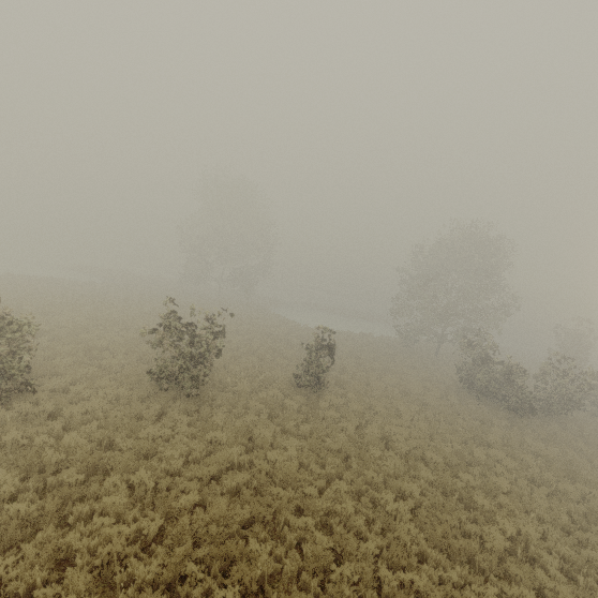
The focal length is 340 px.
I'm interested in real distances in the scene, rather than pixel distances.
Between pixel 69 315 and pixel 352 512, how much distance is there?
70.6 ft

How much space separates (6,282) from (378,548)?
114 feet

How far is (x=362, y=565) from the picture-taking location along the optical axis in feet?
24.1

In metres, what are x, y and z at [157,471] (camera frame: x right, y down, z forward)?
(-3.68, 4.47, 8.91)

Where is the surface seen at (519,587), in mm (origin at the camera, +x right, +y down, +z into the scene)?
(4957, 6498, 7784)

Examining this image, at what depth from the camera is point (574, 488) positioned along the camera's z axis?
40.5 feet

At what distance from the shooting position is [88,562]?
622cm

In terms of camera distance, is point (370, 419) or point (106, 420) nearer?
point (106, 420)

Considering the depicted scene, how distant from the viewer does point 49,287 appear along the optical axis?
100 feet

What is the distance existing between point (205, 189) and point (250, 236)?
8.66m

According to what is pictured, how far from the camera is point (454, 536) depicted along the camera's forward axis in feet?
29.9

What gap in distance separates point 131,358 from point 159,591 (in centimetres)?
1228

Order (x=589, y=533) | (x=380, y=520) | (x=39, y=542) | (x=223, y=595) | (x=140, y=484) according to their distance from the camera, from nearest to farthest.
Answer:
(x=223, y=595), (x=39, y=542), (x=140, y=484), (x=380, y=520), (x=589, y=533)

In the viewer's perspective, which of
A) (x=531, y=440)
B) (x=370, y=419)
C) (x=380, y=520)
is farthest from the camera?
(x=531, y=440)

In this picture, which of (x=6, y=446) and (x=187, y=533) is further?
(x=6, y=446)

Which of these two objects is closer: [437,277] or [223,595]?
[223,595]

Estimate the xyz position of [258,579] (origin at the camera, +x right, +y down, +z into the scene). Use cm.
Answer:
(-77, 542, 666)

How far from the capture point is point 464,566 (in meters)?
8.38

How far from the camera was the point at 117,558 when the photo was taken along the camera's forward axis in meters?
6.24

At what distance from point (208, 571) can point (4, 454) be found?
5.86 metres

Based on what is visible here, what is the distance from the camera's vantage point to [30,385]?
10811 millimetres

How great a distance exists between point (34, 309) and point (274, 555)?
76.2 ft
